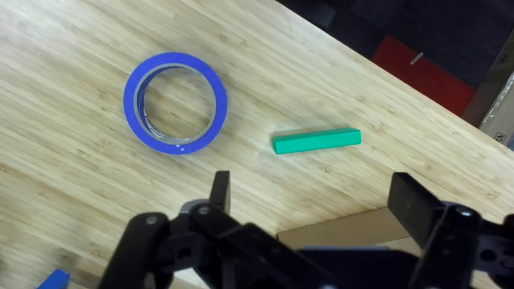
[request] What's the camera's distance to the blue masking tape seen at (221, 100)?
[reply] Approximately 29.7 centimeters
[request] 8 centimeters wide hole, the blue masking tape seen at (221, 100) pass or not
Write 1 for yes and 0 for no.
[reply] 0
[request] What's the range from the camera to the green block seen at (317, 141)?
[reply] Approximately 30.6 centimeters
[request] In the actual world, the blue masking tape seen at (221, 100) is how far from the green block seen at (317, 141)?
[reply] Approximately 10.7 centimeters
